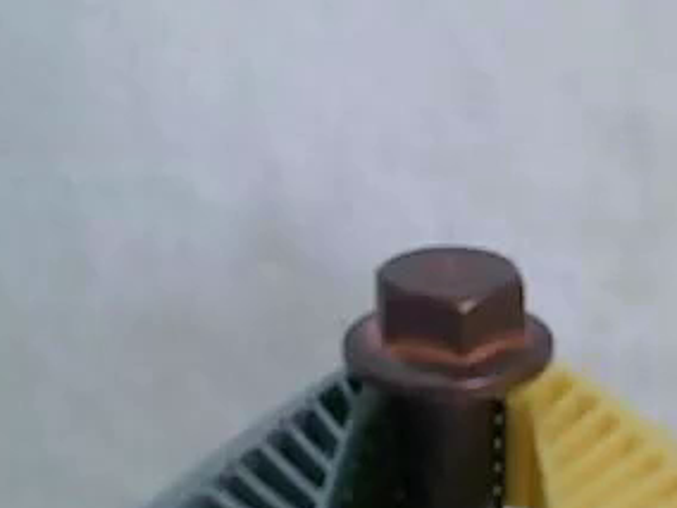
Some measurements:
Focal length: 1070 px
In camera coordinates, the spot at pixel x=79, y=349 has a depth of eighteen centimetres.
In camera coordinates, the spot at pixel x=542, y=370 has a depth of twelve centimetres.
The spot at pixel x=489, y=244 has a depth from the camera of seventeen centimetres.
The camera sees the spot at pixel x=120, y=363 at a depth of eighteen centimetres.
